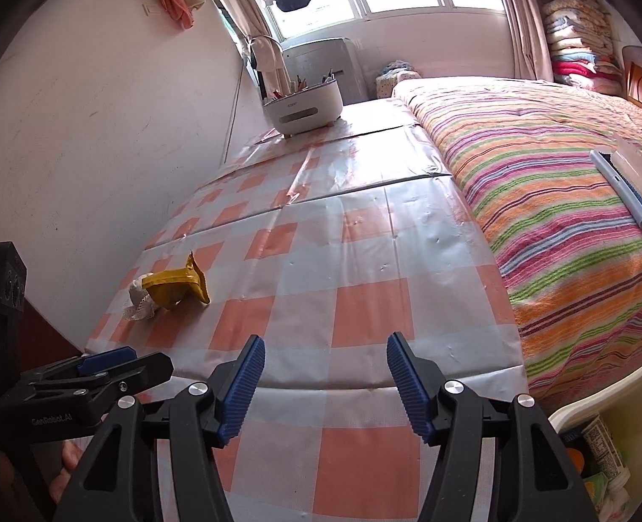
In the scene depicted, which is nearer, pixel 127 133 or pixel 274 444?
pixel 274 444

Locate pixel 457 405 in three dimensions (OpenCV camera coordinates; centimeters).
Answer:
(4.2, 4.3, 6.2)

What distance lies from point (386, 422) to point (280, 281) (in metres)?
0.157

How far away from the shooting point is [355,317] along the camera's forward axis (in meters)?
0.183

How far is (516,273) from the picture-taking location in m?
0.183

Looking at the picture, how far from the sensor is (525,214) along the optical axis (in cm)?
20.1

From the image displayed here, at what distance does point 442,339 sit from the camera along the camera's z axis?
0.481 feet

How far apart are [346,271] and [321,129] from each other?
54.2 centimetres

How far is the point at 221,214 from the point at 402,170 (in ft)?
0.987

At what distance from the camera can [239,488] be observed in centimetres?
10.9

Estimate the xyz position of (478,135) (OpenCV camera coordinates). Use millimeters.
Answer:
(268, -220, 349)

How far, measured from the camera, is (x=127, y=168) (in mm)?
581

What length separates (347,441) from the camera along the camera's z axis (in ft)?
0.393

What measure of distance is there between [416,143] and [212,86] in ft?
3.486

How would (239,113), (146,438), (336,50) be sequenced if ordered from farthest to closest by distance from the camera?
(336,50), (239,113), (146,438)

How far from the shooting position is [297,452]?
12.2 cm

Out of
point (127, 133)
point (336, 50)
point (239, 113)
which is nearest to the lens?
point (127, 133)

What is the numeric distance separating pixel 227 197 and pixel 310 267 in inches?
12.59

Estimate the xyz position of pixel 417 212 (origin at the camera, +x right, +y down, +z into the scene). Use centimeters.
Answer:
(9.7, -4.9, 24.7)

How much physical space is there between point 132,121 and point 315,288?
840 millimetres

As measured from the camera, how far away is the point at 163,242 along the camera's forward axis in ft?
1.446

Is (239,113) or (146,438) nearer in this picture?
(146,438)

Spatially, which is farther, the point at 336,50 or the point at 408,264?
the point at 336,50
